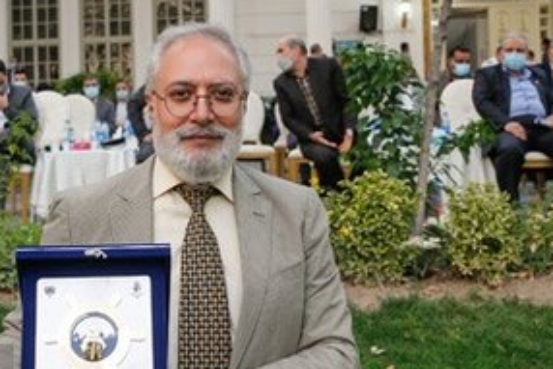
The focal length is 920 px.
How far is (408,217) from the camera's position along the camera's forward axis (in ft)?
18.7

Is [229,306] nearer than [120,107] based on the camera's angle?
Yes

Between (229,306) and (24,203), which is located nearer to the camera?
(229,306)

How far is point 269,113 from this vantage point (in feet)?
38.5

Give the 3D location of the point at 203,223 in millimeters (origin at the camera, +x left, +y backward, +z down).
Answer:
(144, -1816, 76)

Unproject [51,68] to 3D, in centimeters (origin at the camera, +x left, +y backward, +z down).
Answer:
(524, -2096, -270)

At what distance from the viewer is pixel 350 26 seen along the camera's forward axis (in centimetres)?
1984

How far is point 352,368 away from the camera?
181 cm

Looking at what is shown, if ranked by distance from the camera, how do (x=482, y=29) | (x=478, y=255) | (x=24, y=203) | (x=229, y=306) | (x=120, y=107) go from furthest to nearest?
1. (x=482, y=29)
2. (x=120, y=107)
3. (x=24, y=203)
4. (x=478, y=255)
5. (x=229, y=306)

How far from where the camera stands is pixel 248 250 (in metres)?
1.80

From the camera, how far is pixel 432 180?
668 centimetres

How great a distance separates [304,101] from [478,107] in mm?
1749

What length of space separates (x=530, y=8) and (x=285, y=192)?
64.0 feet

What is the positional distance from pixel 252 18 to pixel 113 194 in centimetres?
1866

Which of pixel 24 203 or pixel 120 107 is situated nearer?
pixel 24 203

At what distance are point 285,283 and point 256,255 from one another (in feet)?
0.26

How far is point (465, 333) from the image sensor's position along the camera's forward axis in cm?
478

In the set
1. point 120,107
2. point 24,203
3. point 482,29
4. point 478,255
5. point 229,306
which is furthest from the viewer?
point 482,29

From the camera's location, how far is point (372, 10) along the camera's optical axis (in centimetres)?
1945

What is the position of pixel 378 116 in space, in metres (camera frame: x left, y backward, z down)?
(-0.75, -6.99, -0.51)

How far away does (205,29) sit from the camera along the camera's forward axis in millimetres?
1832

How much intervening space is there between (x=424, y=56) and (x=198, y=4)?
5.18 metres

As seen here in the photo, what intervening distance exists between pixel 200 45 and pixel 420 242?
4.09 m
